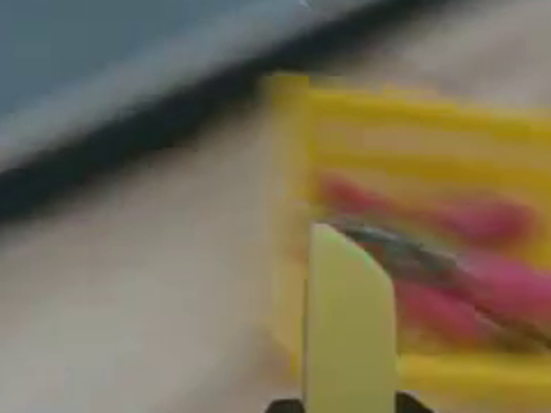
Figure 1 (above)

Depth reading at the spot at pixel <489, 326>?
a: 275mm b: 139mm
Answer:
a
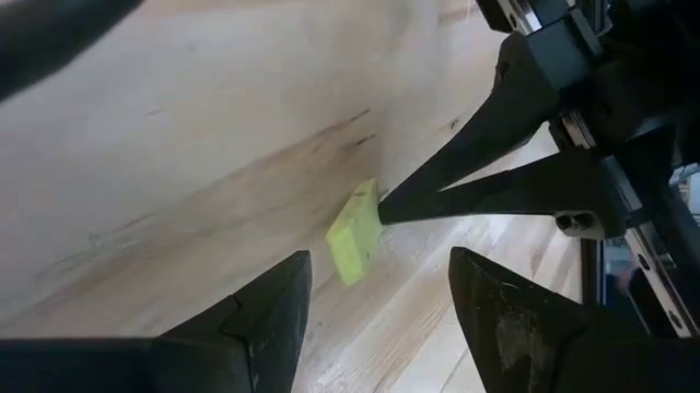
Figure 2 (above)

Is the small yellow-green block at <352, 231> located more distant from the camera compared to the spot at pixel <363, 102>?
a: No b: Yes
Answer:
a
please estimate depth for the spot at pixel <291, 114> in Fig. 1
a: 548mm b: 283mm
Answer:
b
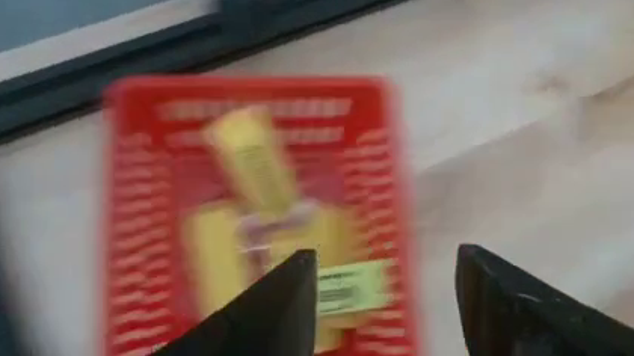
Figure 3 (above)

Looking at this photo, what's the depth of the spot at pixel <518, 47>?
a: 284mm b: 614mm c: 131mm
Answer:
a
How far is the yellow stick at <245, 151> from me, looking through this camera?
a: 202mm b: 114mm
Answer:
a
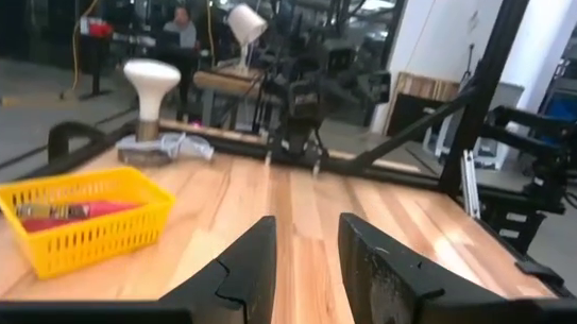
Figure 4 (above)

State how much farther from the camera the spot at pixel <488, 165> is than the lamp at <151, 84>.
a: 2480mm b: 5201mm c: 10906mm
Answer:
a
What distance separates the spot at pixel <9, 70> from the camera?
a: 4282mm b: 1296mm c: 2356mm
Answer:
a
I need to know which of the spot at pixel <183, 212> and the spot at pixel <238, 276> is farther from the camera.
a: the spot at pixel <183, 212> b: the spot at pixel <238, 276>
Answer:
a
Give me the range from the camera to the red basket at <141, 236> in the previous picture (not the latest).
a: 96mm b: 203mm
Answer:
b
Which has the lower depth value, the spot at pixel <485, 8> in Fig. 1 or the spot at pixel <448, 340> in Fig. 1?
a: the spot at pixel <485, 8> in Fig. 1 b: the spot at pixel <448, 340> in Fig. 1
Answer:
b
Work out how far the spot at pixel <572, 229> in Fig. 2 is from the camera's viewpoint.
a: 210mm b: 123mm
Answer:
b
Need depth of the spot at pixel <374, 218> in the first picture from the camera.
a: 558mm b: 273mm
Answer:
b
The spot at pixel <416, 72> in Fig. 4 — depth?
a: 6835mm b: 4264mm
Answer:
b
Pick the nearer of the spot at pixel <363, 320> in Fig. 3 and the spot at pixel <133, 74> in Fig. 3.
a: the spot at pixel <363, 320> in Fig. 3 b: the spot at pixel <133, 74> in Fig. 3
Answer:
a
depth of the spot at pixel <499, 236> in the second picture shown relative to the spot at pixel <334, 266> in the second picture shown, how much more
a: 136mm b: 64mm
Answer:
a
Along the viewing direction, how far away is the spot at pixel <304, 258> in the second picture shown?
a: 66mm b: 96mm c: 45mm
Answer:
b
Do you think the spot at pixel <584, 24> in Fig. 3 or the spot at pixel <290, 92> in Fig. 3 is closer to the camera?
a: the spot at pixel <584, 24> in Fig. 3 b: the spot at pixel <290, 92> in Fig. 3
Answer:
b
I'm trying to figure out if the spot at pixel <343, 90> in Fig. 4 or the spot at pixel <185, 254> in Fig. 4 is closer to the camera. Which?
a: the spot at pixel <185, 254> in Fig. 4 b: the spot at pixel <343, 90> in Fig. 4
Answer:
a
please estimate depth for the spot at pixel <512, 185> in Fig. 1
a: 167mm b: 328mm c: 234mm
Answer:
b
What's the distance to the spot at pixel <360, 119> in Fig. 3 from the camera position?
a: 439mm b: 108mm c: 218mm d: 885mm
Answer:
c
